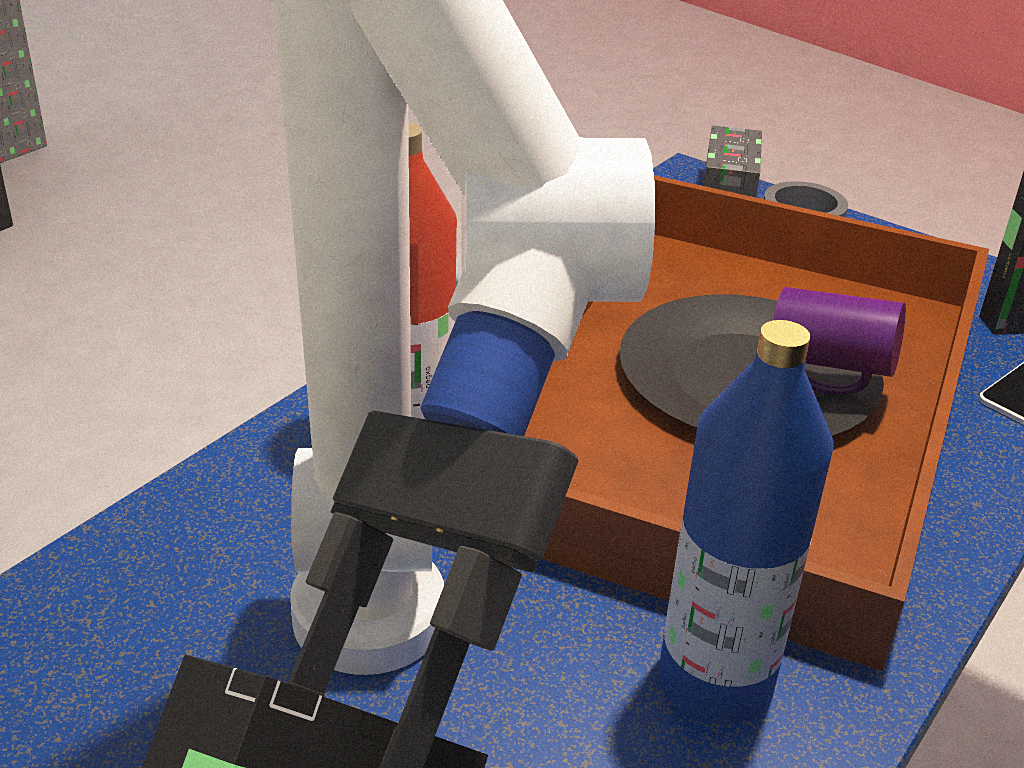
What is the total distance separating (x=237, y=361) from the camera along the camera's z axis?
2691mm

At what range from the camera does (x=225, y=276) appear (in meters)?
2.985

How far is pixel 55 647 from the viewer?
3.051ft

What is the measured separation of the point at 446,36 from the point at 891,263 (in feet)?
3.046

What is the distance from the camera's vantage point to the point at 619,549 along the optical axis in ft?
3.246

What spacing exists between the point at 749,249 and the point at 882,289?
0.160 m

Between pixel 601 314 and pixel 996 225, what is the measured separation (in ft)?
7.880

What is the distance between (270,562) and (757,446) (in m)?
0.446

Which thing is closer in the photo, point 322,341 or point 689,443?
point 322,341

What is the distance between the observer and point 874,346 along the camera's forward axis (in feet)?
3.751

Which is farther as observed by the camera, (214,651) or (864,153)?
(864,153)

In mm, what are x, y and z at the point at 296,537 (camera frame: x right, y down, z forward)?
(-150, 107, 855)

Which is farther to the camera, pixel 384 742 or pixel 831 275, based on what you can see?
pixel 831 275

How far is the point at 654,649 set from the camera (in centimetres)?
95.3

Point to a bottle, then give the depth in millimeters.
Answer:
(745, 533), 792 millimeters

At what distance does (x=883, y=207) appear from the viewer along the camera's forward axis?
3.438 meters

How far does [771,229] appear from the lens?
4.717 ft

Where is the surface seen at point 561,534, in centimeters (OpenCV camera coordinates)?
(4.1, 12.3, 100.7)
